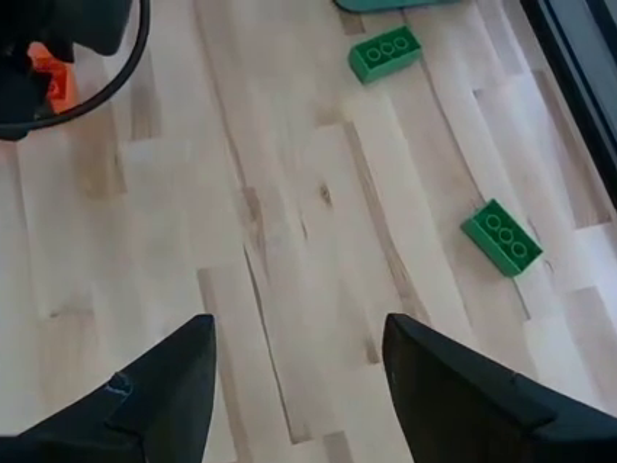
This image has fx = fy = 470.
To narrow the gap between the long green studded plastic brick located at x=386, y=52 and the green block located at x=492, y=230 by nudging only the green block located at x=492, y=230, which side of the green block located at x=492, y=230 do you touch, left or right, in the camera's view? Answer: right
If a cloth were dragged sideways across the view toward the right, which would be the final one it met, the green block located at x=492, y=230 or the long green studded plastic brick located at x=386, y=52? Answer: the green block
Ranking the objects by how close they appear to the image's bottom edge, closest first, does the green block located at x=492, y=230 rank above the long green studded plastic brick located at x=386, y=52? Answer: yes
